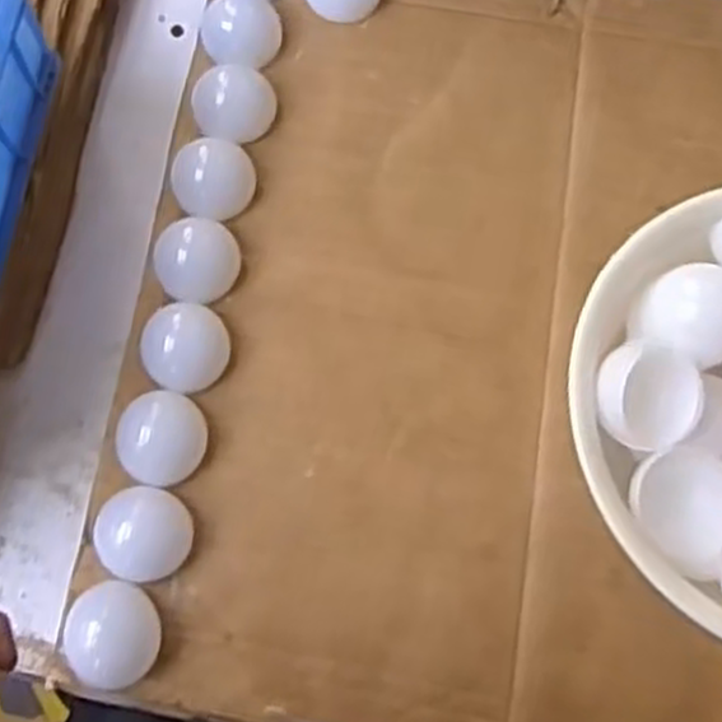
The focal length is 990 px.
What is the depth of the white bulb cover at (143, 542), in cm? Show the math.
Edge pixels: (91, 535), (194, 535)
Actual span ~ 7.2 cm
Apparent span = 194 - 91 = 103 px
Depth = focal length * actual span / apparent span = 990 * 7.2 / 103 = 69.2 cm
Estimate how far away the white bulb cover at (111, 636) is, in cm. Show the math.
Edge pixels: (111, 579), (111, 694)
Actual span ~ 7.9 cm
Apparent span = 694 - 579 = 115 px
Depth = focal length * actual span / apparent span = 990 * 7.9 / 115 = 68.0 cm
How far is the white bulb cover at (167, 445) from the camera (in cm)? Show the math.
Edge pixels: (161, 390), (161, 488)
Actual span ~ 7.1 cm
Apparent span = 488 - 390 = 98 px
Depth = focal length * actual span / apparent span = 990 * 7.1 / 98 = 71.7 cm
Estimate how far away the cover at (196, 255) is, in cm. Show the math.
Edge pixels: (151, 261), (242, 261)
Actual span ~ 6.8 cm
Apparent span = 242 - 151 = 91 px
Depth = focal length * actual span / apparent span = 990 * 6.8 / 91 = 74.0 cm
